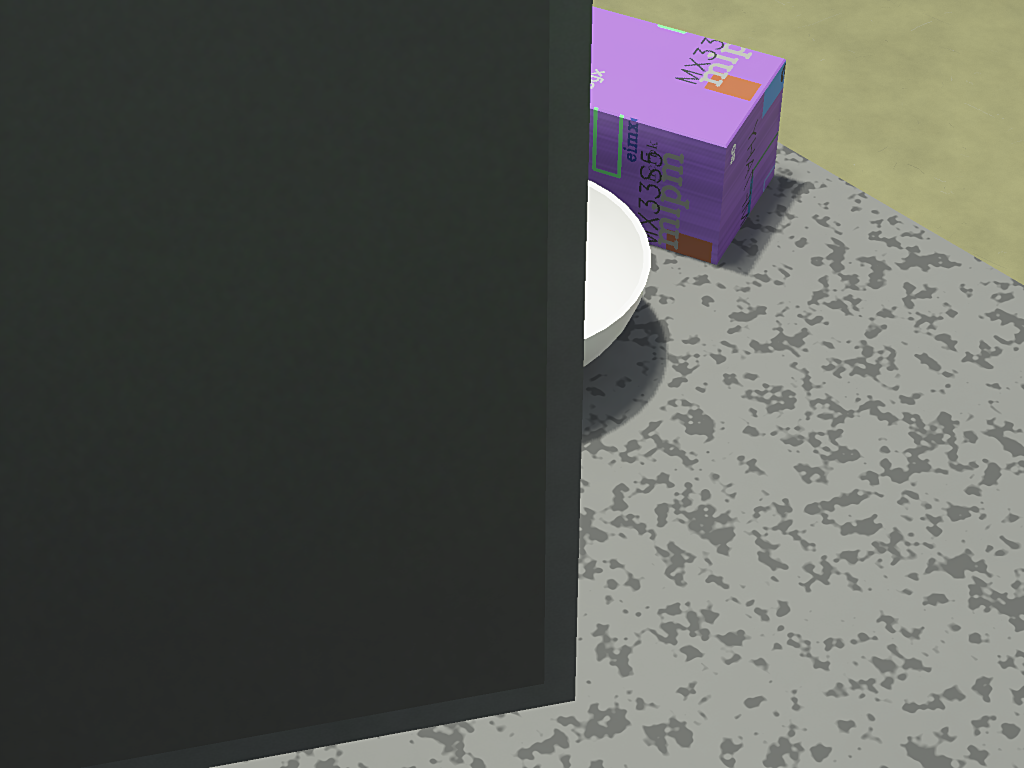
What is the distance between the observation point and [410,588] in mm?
524

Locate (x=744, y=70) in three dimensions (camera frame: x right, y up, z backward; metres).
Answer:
(0.104, 0.141, -0.924)

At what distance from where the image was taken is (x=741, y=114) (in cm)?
90.1

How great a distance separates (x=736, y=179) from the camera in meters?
0.917

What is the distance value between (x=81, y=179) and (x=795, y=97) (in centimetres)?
179.3

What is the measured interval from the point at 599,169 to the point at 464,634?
0.421 meters

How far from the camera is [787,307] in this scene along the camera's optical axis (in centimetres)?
91.2

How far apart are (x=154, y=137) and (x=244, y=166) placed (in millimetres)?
20

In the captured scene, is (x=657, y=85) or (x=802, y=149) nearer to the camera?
(x=657, y=85)

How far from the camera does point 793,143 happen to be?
2091mm

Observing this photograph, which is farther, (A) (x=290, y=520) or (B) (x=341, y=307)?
(A) (x=290, y=520)

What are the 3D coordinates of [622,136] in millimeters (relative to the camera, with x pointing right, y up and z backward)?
(49, 109, -908)

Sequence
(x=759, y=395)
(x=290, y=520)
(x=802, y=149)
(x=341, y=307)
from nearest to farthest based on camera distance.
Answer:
(x=341, y=307), (x=290, y=520), (x=759, y=395), (x=802, y=149)

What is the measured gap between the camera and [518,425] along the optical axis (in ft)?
1.612

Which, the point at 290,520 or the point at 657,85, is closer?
the point at 290,520

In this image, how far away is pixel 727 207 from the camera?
0.918 meters

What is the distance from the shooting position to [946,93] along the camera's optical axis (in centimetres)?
215.0

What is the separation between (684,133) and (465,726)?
287mm

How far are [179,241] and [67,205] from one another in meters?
0.025

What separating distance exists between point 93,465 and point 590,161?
0.489m

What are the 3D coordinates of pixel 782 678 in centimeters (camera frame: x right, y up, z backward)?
(10.1, -10.9, -76.6)

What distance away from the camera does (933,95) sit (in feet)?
7.047

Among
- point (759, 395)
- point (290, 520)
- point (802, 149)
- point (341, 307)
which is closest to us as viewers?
point (341, 307)
